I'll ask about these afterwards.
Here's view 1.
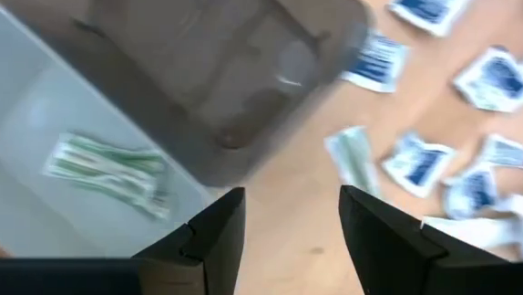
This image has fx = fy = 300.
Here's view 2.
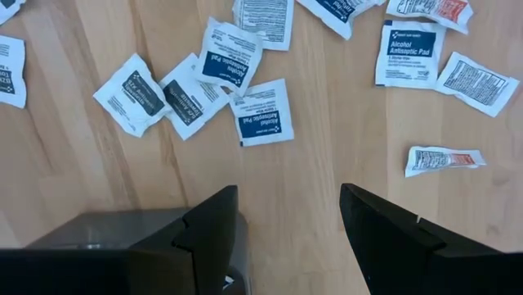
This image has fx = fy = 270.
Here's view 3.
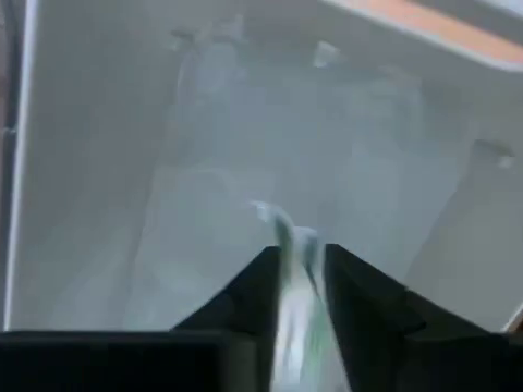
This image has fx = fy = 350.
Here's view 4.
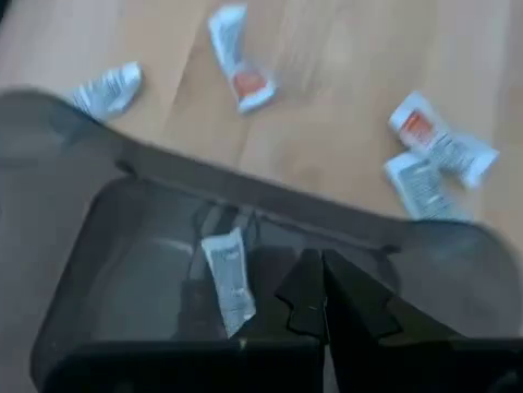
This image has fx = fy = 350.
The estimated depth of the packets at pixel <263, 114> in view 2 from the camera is 22.0 cm.
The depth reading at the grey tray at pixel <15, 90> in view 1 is 23.9 cm.
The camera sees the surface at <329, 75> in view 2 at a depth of 21.2 cm.
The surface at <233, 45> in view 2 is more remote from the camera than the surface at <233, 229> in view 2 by 10.9 cm.
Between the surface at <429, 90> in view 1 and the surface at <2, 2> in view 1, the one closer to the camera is the surface at <2, 2> in view 1.
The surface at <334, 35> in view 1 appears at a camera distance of 24.0 cm.
